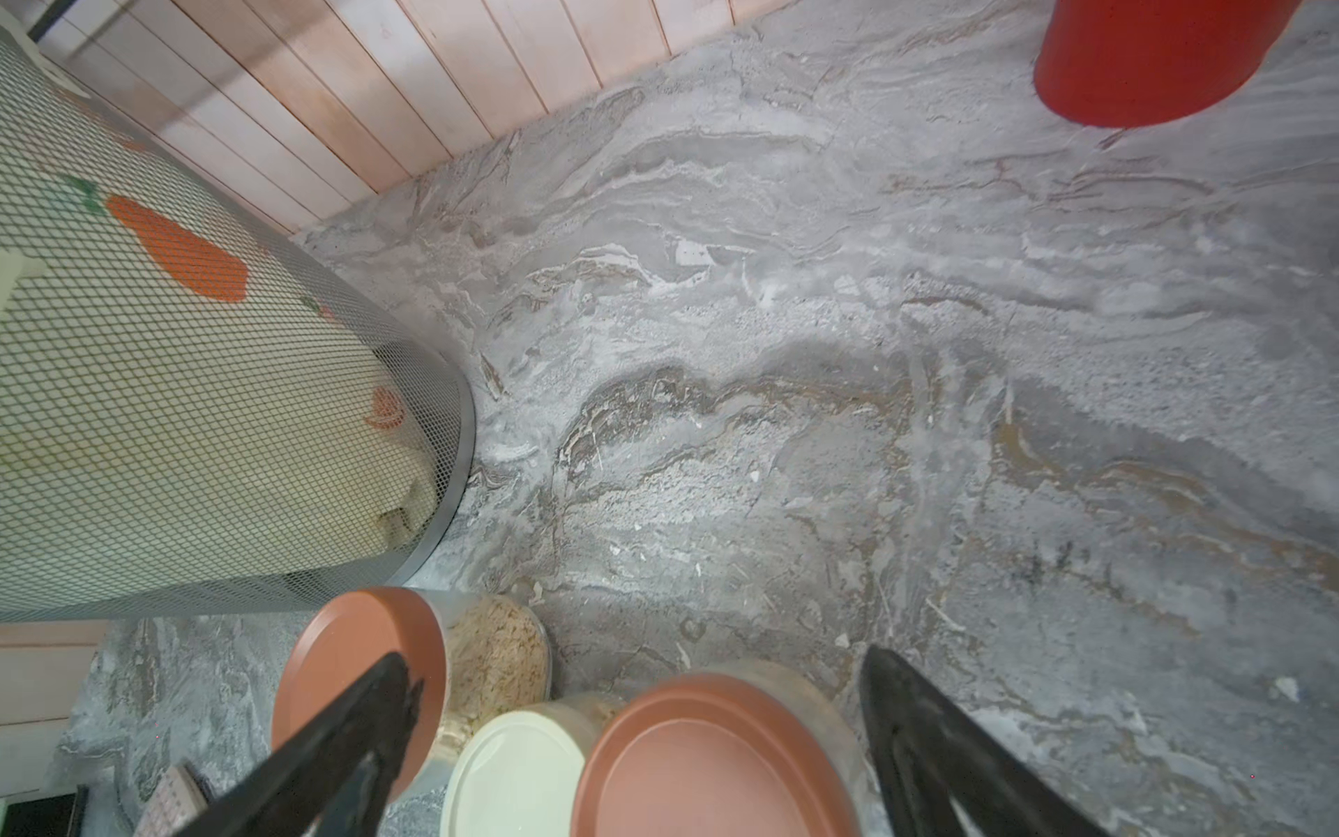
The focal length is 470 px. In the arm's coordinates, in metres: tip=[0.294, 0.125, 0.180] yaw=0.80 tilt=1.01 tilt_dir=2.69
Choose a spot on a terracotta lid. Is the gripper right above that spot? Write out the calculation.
Terracotta lid: pixel (704, 762)
Spot straight below the gripper: (739, 675)
Error right in the image ~ -0.011 m
Error up in the image ~ -0.022 m
Image right, in the arm's axes = (cos(yaw), sin(yaw)) = (cos(0.80), sin(0.80)) = (0.697, 0.717)
Image up, in the arm's axes = (-sin(yaw), cos(yaw)) = (-0.717, 0.697)
Move = error right * image right + error up * image up = -0.011 * (0.697, 0.717) + (-0.022) * (-0.717, 0.697) = (0.008, -0.023) m
Target = tip + move = (0.294, 0.125) + (0.008, -0.023) = (0.302, 0.102) m
Length of the move = sqrt(0.008**2 + (-0.023)**2) = 0.024 m
Lined up (within 0.02 m)? 0.024 >= 0.02, so no
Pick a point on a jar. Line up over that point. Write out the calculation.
Jar: pixel (471, 643)
Spot straight below the gripper: (739, 675)
Error right in the image ~ -0.148 m
Error up in the image ~ 0.011 m
Image right, in the arm's axes = (cos(yaw), sin(yaw)) = (cos(0.80), sin(0.80)) = (0.697, 0.717)
Image up, in the arm's axes = (-sin(yaw), cos(yaw)) = (-0.717, 0.697)
Move = error right * image right + error up * image up = -0.148 * (0.697, 0.717) + 0.011 * (-0.717, 0.697) = (-0.111, -0.098) m
Target = tip + move = (0.294, 0.125) + (-0.111, -0.098) = (0.183, 0.027) m
Length of the move = sqrt((-0.111)**2 + (-0.098)**2) = 0.148 m
Lined up before the move (within 0.02 m)? 0.148 >= 0.02, so no
